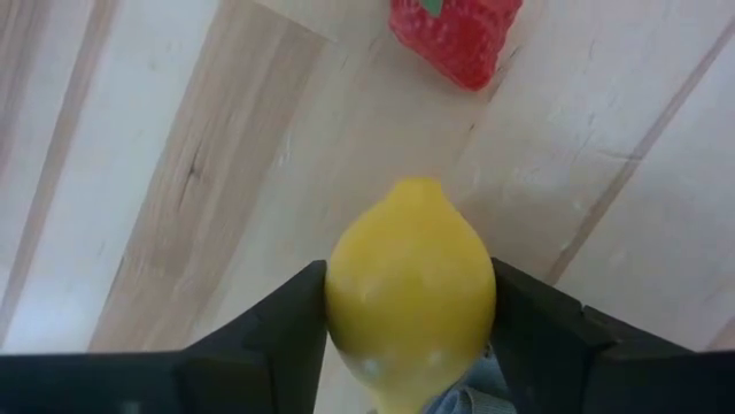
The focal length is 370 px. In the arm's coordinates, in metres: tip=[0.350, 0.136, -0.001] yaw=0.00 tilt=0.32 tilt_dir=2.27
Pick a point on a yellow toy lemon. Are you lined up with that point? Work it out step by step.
Yellow toy lemon: at (409, 286)
Spot straight below the gripper: (405, 271)
Error right in the image ~ 0.005 m
Error up in the image ~ 0.006 m (as if seen from straight overhead; perspective puts the point's pixel below the landing spot)
Image right, in the arm's axes = (cos(yaw), sin(yaw)) = (cos(0.00), sin(0.00)) = (1.000, 0.000)
Image up, in the arm's axes = (-sin(yaw), cos(yaw)) = (0.000, 1.000)
Move = error right * image right + error up * image up = 0.005 * (1.000, 0.000) + 0.006 * (0.000, 1.000) = (0.005, 0.006) m
Goal = tip + move = (0.350, 0.136) + (0.005, 0.006) = (0.355, 0.142) m
Distance to move = sqrt(0.005**2 + 0.006**2) = 0.008 m
Lined up (within 0.02 m)? 0.008 < 0.02, so yes
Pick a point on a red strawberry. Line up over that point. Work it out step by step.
Red strawberry: at (457, 39)
Spot straight below the gripper: (405, 271)
Error right in the image ~ 0.013 m
Error up in the image ~ 0.061 m
Image right, in the arm's axes = (cos(yaw), sin(yaw)) = (cos(0.00), sin(0.00)) = (1.000, 0.000)
Image up, in the arm's axes = (-sin(yaw), cos(yaw)) = (0.000, 1.000)
Move = error right * image right + error up * image up = 0.013 * (1.000, 0.000) + 0.061 * (0.000, 1.000) = (0.013, 0.061) m
Goal = tip + move = (0.350, 0.136) + (0.013, 0.061) = (0.363, 0.197) m
Distance to move = sqrt(0.013**2 + 0.061**2) = 0.062 m
Lined up already (within 0.02 m)? 0.062 >= 0.02, so no
